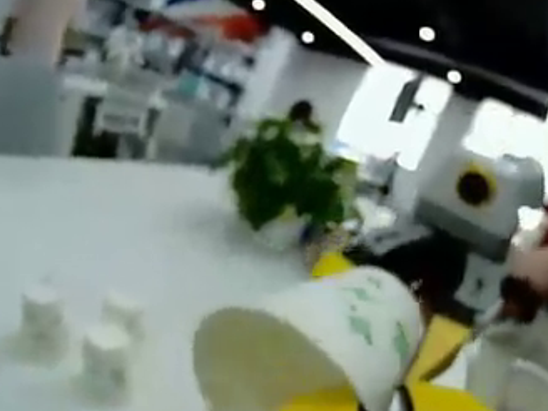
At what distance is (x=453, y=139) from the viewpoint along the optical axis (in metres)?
5.013

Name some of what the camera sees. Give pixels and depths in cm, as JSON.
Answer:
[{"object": "cup", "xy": [306, 356], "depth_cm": 9.0}]

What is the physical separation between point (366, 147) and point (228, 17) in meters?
3.266

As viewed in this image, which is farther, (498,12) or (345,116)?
(345,116)

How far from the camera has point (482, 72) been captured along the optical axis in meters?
4.037

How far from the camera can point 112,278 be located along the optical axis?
563mm

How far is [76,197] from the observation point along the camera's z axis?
0.782 metres

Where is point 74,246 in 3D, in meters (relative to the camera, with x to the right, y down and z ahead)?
(-0.388, 0.065, 0.599)

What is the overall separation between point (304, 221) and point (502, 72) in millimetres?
4541

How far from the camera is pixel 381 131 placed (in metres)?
5.534

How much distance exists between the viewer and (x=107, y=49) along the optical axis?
14.016 ft

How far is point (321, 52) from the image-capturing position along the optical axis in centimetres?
637.9

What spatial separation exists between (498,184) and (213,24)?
235.35 inches

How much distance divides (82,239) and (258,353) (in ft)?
2.165

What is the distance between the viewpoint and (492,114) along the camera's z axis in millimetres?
4679

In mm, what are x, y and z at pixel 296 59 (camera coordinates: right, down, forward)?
(307, -2876, 6656)

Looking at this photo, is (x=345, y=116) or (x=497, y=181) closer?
(x=497, y=181)

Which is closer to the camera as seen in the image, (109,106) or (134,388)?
(134,388)
